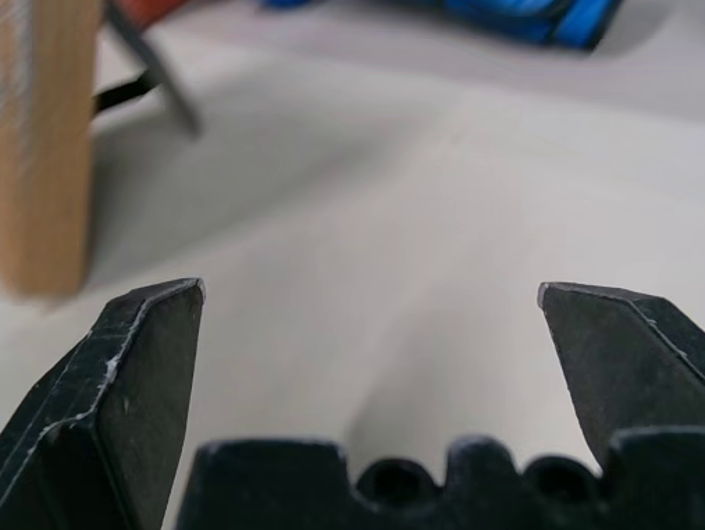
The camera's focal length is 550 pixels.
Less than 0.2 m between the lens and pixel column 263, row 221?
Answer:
No
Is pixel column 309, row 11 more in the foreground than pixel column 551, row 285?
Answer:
No
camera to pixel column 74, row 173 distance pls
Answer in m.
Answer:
0.187 m
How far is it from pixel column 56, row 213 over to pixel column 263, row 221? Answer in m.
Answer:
0.082 m
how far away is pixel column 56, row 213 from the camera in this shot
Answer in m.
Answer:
0.190 m
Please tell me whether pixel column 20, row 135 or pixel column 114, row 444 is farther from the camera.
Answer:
Pixel column 20, row 135
